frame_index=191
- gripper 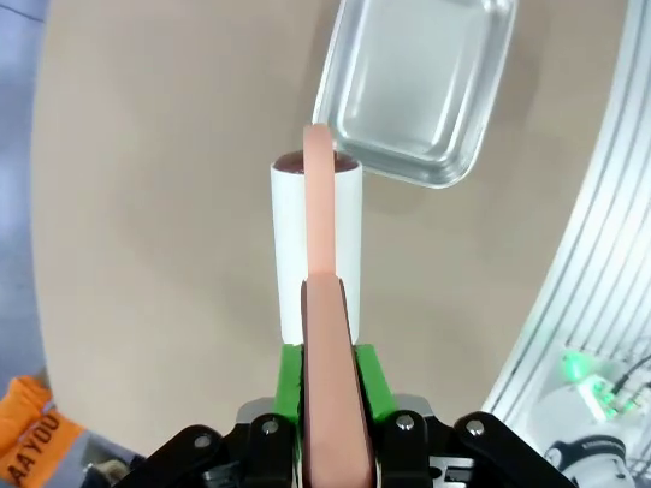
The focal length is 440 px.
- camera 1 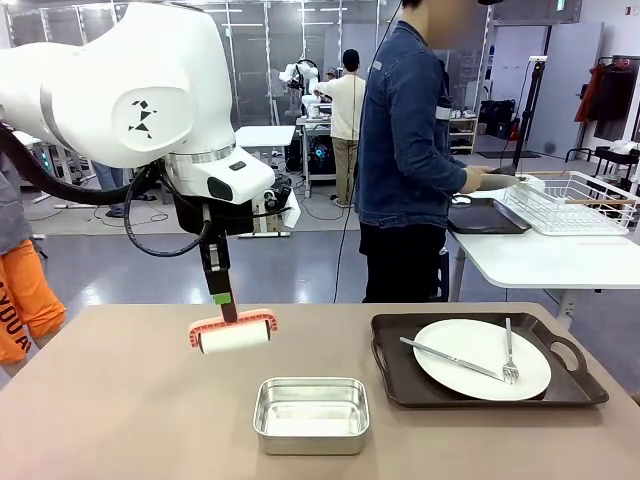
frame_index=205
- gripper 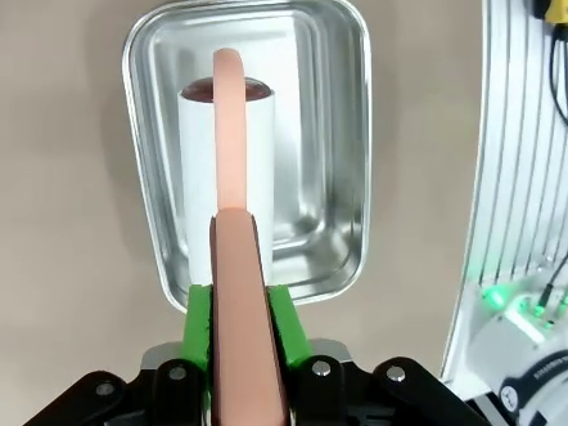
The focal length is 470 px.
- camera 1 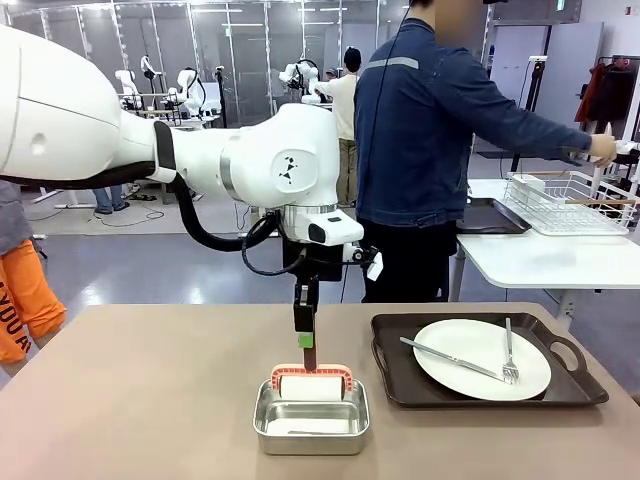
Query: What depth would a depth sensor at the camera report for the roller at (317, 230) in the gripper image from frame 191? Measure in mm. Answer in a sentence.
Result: The roller at (317, 230) in the gripper image from frame 191 sits about 174 mm away.
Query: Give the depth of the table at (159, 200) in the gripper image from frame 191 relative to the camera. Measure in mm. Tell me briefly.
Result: Maybe 439 mm.
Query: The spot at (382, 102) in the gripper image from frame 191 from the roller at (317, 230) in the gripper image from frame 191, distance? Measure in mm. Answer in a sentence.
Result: My estimate is 234 mm.
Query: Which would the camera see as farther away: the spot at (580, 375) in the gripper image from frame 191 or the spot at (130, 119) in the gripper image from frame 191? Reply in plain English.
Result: The spot at (580, 375) in the gripper image from frame 191, by depth.
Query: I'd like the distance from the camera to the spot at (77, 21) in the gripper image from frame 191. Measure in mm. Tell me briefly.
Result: 386 mm from the camera.
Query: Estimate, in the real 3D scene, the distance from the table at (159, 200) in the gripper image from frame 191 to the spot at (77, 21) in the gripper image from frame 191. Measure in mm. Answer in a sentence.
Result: That's roughly 231 mm.
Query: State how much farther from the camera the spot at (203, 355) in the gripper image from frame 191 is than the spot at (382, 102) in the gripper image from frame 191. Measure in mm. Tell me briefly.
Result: Close to 127 mm.
